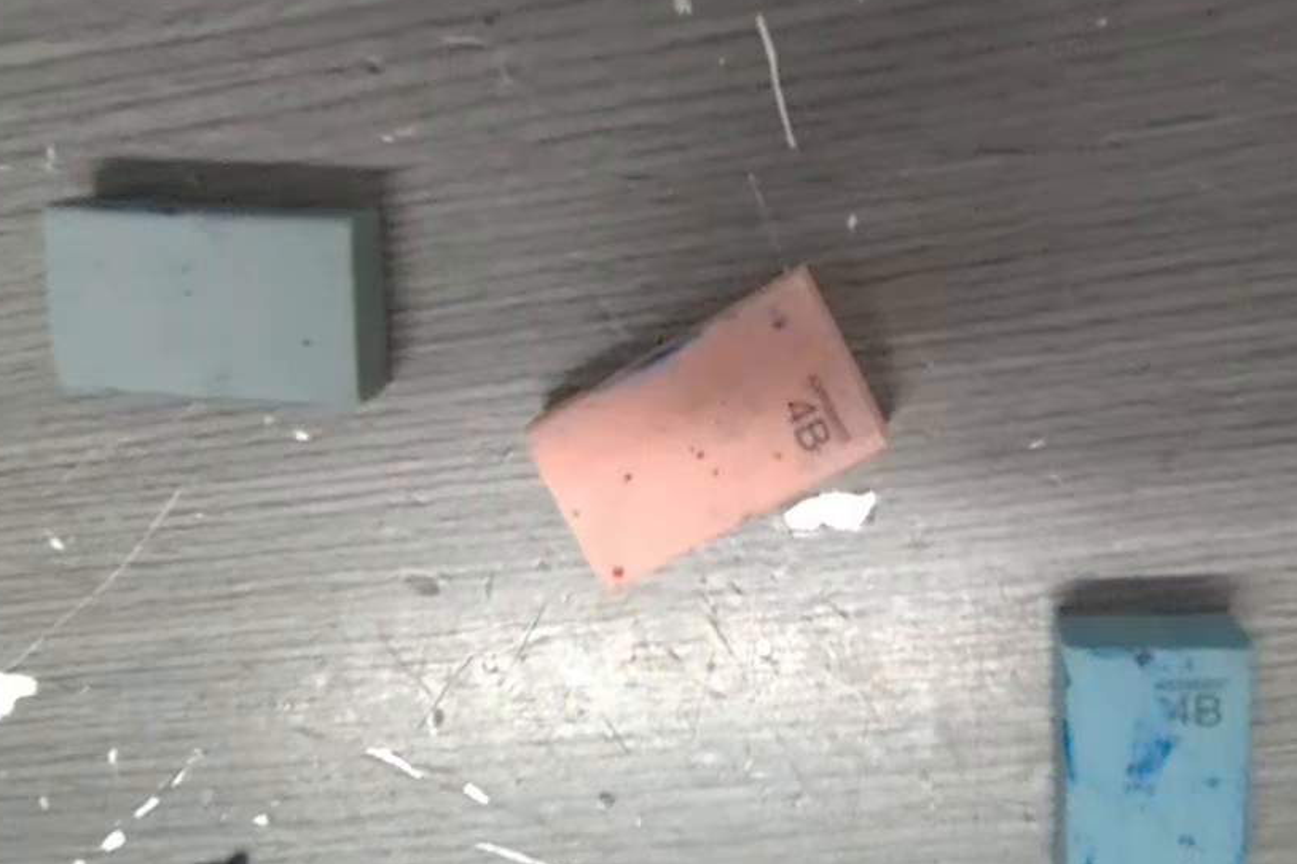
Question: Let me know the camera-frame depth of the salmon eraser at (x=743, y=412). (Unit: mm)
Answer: 142 mm

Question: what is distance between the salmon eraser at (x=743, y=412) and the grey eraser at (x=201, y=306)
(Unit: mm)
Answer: 76 mm

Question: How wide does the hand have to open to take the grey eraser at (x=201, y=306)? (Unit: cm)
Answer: 2.5 cm

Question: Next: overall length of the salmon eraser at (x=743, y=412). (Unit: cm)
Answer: 4.4 cm

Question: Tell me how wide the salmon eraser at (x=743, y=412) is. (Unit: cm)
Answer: 2.4 cm

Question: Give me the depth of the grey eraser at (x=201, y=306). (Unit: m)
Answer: 0.148 m

